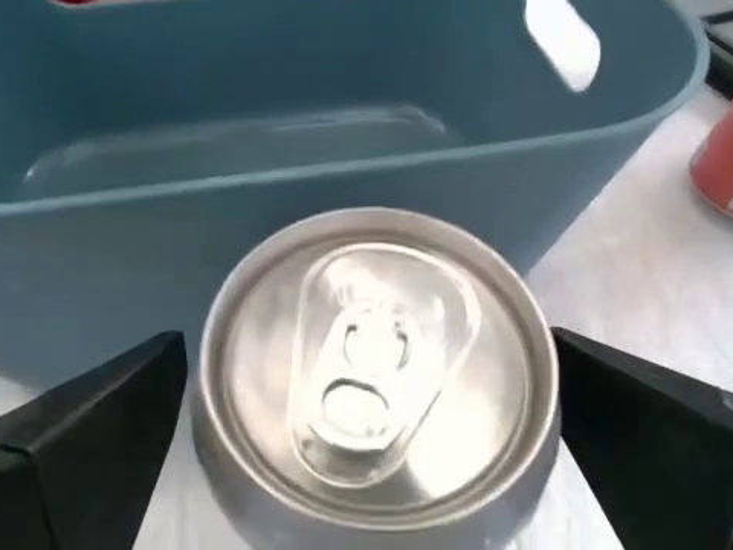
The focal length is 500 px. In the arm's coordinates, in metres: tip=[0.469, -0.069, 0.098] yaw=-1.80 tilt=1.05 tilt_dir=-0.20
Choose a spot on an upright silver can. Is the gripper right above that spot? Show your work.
Upright silver can: at (377, 372)
Spot straight below the gripper: (367, 361)
Error right in the picture ≈ 0.000 m
Error up in the picture ≈ -0.014 m
Picture right, in the arm's axes = (cos(yaw), sin(yaw)) = (cos(-1.80), sin(-1.80)) = (-0.227, -0.974)
Picture up, in the arm's axes = (-sin(yaw), cos(yaw)) = (0.974, -0.227)
Move = error right × picture right + error up × picture up = 0.000 × (-0.227, -0.974) + (-0.014) × (0.974, -0.227) = (-0.014, 0.003) m
New position = tip + move = (0.469, -0.069) + (-0.014, 0.003) = (0.455, -0.066) m
Distance to move = √((-0.014)² + 0.003²) = 0.014 m
Lined up (within 0.02 m)? 0.014 < 0.02, so yes
